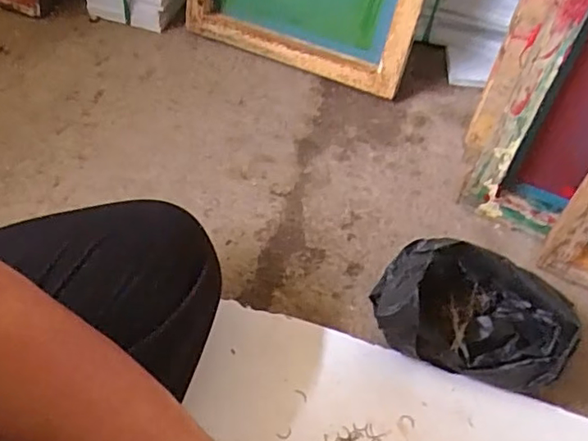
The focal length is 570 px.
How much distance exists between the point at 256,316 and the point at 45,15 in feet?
2.248

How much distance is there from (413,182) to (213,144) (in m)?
0.287

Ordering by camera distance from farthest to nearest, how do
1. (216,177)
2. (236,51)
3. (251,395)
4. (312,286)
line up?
(236,51), (216,177), (312,286), (251,395)

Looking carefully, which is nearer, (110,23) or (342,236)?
(342,236)

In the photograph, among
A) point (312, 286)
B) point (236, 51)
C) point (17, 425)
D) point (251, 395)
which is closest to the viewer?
point (17, 425)

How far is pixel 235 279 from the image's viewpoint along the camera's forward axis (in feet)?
2.248

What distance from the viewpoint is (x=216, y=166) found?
785 millimetres

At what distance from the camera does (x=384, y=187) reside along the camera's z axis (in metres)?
0.773

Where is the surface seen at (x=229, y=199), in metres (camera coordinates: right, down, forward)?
(-0.086, -0.028, 0.750)

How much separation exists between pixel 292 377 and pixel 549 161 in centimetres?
43.0

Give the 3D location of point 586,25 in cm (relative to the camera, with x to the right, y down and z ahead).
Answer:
(27.4, -18.3, 54.2)

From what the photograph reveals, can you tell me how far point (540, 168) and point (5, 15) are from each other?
34.63 inches

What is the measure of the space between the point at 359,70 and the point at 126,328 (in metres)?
0.552

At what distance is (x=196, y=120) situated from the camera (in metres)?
0.826

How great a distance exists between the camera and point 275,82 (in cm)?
88.1

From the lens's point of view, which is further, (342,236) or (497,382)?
(342,236)

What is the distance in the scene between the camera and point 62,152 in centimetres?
76.8

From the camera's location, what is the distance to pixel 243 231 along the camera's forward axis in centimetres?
72.3

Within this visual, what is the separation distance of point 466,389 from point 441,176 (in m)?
0.304

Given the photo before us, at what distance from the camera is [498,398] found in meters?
0.593

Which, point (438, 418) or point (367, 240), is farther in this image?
point (367, 240)

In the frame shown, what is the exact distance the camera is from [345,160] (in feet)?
2.635

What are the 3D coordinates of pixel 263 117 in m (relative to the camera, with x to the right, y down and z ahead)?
(-0.045, -0.152, 0.834)
